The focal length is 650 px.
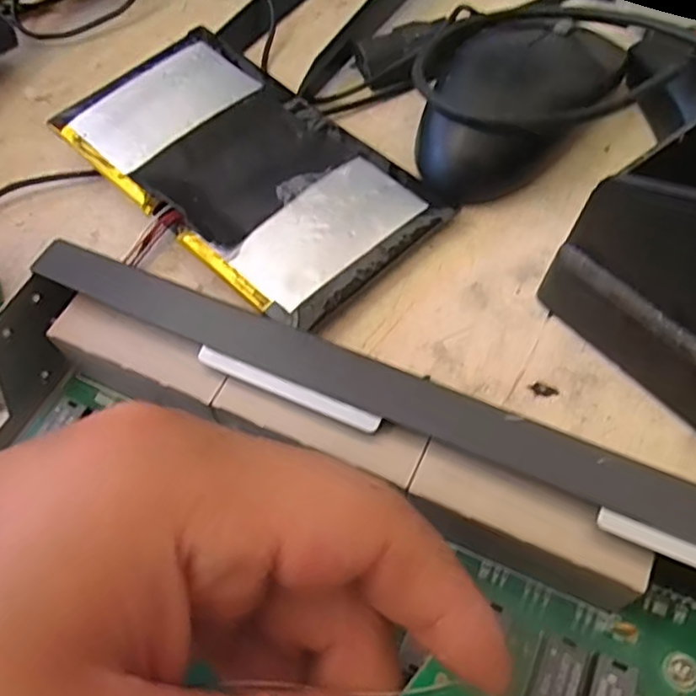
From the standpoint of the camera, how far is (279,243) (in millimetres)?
233

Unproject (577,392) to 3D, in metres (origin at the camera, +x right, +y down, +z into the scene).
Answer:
(0.076, 0.015, 0.215)

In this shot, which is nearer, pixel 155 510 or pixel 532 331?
pixel 155 510

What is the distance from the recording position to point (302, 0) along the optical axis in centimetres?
33.1

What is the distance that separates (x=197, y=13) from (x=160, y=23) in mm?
21

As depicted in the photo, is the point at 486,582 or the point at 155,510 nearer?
the point at 155,510

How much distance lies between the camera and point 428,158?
25.4cm

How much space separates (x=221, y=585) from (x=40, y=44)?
1.044 ft

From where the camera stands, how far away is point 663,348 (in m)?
0.197

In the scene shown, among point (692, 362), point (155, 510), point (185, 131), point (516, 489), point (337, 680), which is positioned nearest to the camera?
point (155, 510)

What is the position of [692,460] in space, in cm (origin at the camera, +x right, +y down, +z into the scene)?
(10.6, 3.5, 20.1)

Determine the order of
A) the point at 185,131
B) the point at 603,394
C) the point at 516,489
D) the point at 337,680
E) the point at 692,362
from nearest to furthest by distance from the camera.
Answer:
1. the point at 337,680
2. the point at 516,489
3. the point at 692,362
4. the point at 603,394
5. the point at 185,131

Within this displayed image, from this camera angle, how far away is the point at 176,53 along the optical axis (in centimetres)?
28.3

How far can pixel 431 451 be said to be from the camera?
0.562 ft

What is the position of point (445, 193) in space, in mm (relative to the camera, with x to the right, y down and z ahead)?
(38, -60, 254)

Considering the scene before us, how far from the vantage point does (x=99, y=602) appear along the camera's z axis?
3.57 inches

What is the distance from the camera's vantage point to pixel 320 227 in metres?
0.236

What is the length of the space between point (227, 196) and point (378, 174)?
59 mm

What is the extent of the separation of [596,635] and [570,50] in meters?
0.216

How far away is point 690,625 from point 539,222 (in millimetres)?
146

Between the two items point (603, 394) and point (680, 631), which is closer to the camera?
point (680, 631)

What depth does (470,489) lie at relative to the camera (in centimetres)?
16.6
